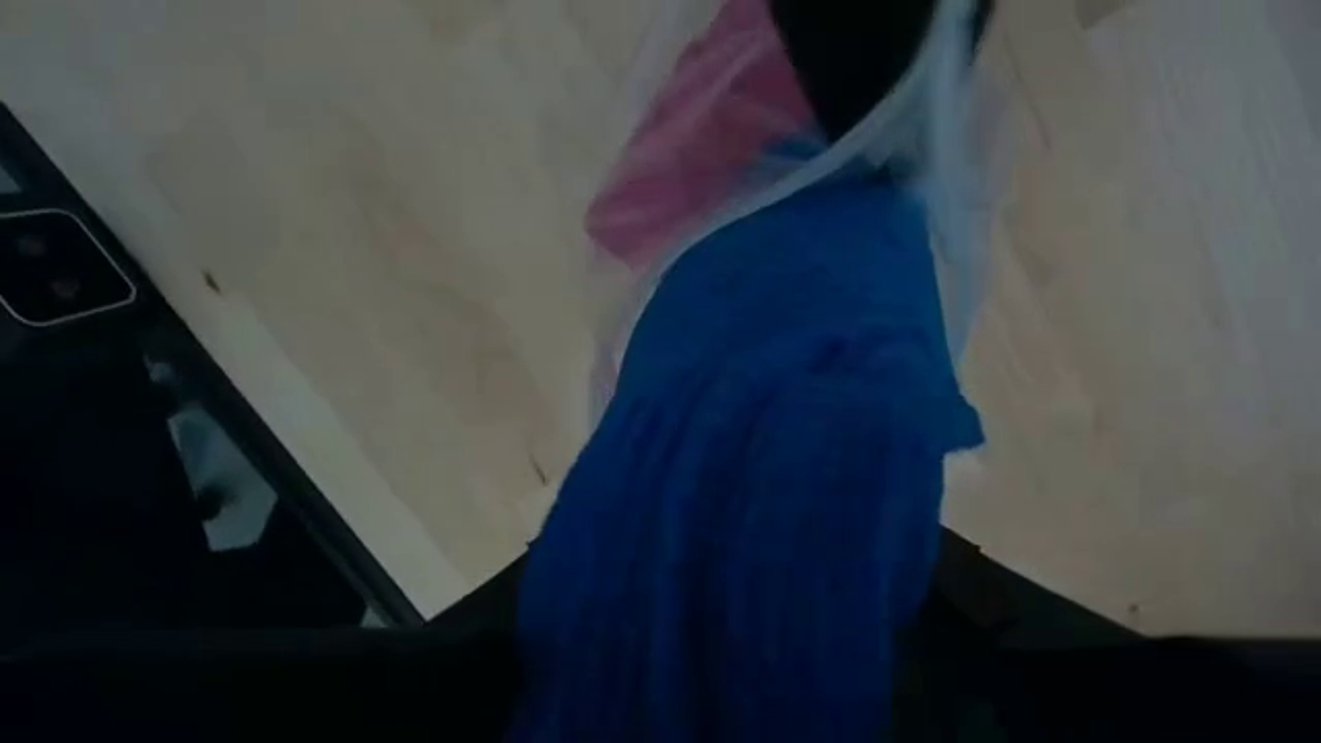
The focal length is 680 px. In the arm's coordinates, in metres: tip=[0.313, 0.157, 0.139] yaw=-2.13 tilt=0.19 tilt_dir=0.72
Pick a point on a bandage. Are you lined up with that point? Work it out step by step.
Bandage: pixel (764, 432)
Spot straight below the gripper: (733, 489)
Gap right in the picture ≈ 0.005 m
Gap up in the picture ≈ 0.022 m
Picture right, in the arm's axes = (cos(yaw), sin(yaw)) = (cos(-2.13), sin(-2.13)) = (-0.531, -0.848)
Picture up, in the arm's axes = (-sin(yaw), cos(yaw)) = (0.848, -0.531)
Move = gap right × picture right + gap up × picture up = 0.005 × (-0.531, -0.848) + 0.022 × (0.848, -0.531) = (0.016, -0.016) m
Target = tip + move = (0.313, 0.157) + (0.016, -0.016) = (0.329, 0.141) m
Length of the move = √(0.016² + (-0.016)²) = 0.023 m
Lined up (within 0.02 m)? 0.023 ≥ 0.02, so no
